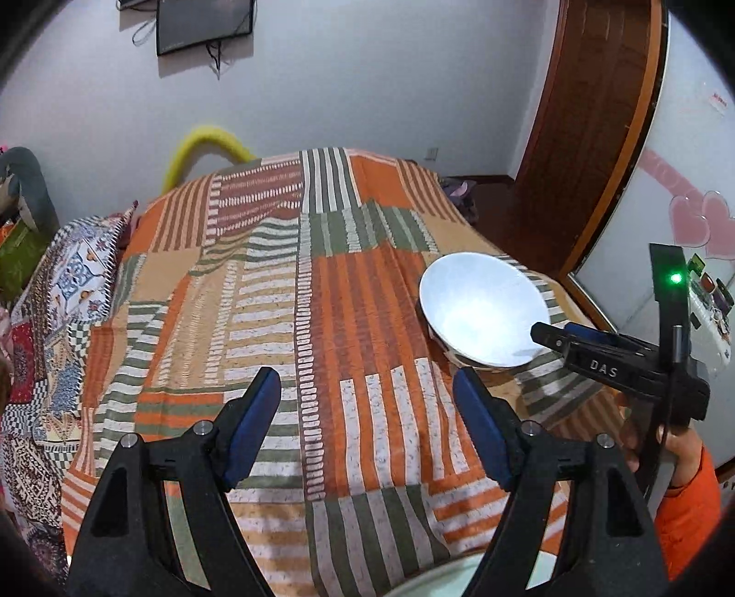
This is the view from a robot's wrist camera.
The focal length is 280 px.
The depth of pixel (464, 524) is 157 mm.
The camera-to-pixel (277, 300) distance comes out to 326 mm.
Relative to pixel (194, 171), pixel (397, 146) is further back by 417 mm.
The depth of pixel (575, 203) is 1467 mm.
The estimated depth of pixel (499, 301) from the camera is 303 mm.
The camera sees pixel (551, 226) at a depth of 1715 mm.
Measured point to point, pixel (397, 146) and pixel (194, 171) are 1095 mm apart.
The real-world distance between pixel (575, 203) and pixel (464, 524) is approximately 2040 mm.
